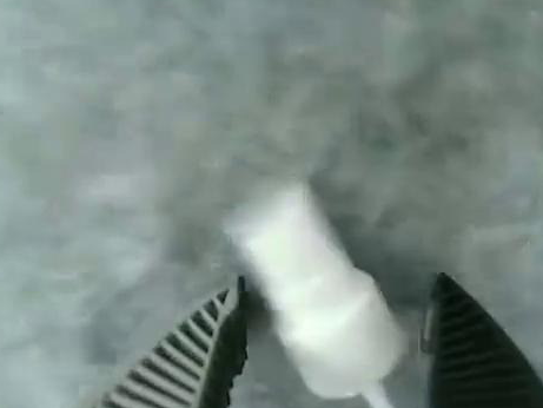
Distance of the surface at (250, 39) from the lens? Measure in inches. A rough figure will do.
approx. 4 inches

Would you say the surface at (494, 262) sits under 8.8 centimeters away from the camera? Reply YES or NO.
NO

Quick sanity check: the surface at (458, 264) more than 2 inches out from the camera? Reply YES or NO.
YES

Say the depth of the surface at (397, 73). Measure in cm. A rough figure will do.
approx. 11 centimeters

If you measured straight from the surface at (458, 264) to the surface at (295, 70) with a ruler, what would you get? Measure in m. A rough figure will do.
approx. 0.06 meters

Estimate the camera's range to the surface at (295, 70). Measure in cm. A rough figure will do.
approx. 11 centimeters

